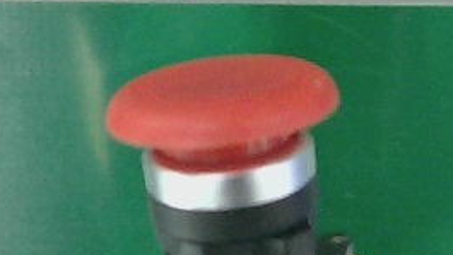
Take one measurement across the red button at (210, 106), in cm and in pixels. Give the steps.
Physical size ≈ 4.2 cm
Edge pixels: (109, 115), (339, 96)
Size in the image = √((339 − 109)² + (115 − 96)²) = 231 px
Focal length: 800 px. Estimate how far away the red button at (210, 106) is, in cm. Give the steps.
Depth = focal length × physical size ÷ size in the image = 800 × 4.2 ÷ 231 = 14.5 cm
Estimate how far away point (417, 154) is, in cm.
19.1
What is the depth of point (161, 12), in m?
0.185
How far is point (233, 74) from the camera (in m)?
0.151
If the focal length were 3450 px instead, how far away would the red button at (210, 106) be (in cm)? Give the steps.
Depth = focal length × physical size ÷ size in the image = 3450 × 4.2 ÷ 231 = 62.7 cm
